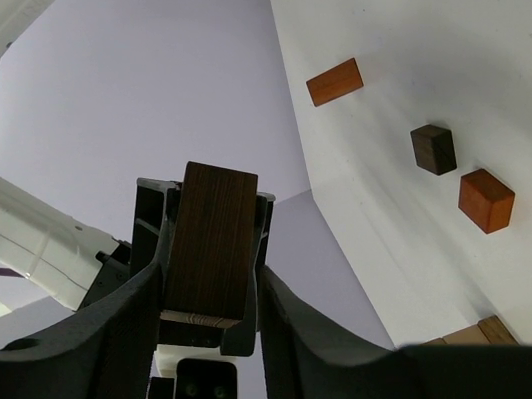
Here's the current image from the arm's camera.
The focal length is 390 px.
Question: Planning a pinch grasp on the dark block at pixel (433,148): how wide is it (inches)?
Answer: 1 inch

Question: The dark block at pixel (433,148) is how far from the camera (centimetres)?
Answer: 28 centimetres

